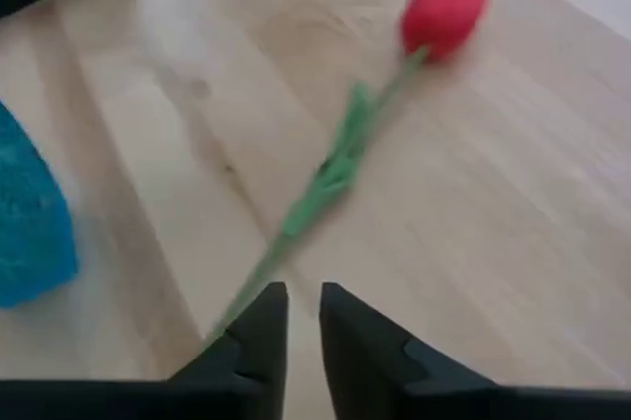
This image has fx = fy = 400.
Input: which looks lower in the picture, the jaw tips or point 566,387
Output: Point 566,387 is lower in the picture.
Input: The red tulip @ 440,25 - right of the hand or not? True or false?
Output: True
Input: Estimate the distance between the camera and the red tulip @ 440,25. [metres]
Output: Roughly 0.181 m from the viewpoint.
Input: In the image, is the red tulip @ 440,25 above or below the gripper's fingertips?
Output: The red tulip @ 440,25 appears above the gripper's fingertips in the image.
